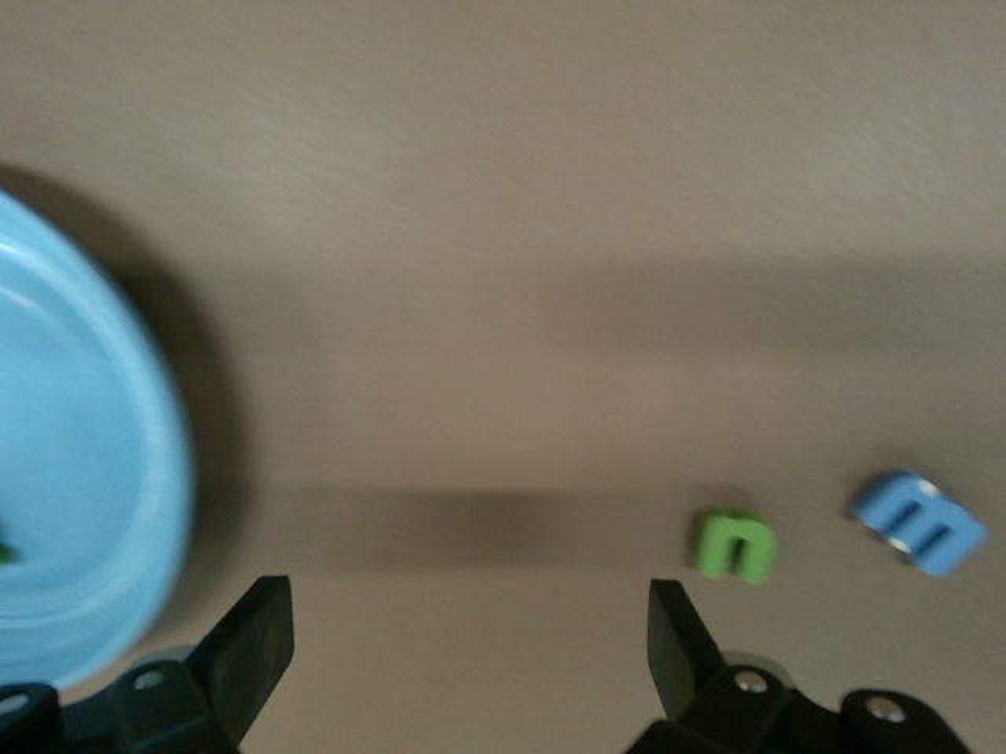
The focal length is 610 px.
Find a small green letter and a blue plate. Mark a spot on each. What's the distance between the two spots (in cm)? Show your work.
Small green letter: at (728, 530), depth ≈ 21.0 cm
Blue plate: at (96, 470), depth ≈ 22.2 cm
Difference in the image plane ≈ 22.8 cm
Depth difference = 22.2 - 21.0 = 1.2 cm
Distance = √(difference in the image plane² + depth difference²) = √(22.8² + 1.2²) = 22.8 cm
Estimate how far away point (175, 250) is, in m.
0.20
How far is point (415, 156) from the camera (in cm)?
19.3
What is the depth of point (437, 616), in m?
0.23
